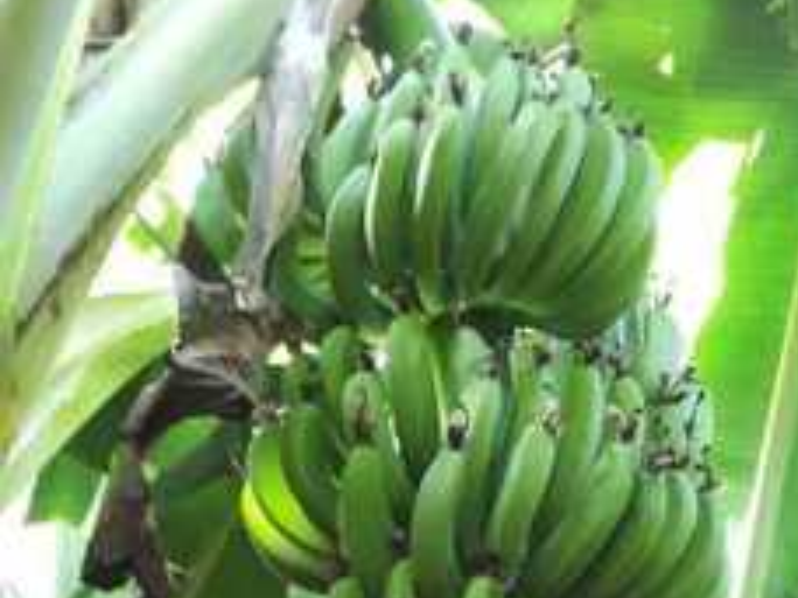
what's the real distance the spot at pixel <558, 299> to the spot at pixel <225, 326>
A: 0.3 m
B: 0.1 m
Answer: A
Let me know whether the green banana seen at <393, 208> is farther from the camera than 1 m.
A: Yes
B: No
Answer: A
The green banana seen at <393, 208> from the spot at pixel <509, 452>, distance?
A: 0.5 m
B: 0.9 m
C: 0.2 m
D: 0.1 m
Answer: C
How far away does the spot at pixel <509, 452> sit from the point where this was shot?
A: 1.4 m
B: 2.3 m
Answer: B
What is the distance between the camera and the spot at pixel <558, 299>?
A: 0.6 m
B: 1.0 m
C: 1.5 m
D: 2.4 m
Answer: D
